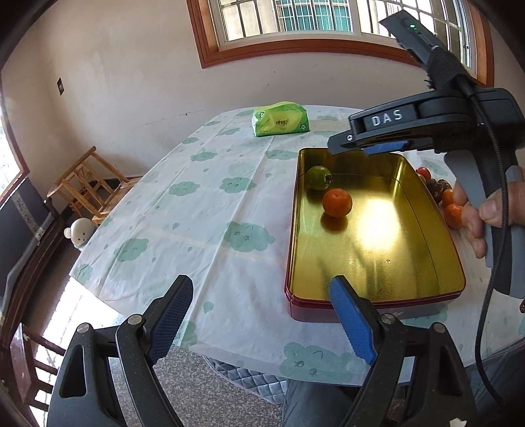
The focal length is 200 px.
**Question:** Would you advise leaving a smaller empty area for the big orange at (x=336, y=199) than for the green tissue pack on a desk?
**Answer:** Yes.

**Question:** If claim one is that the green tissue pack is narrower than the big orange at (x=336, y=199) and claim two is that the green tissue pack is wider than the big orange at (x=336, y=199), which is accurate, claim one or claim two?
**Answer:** Claim two.

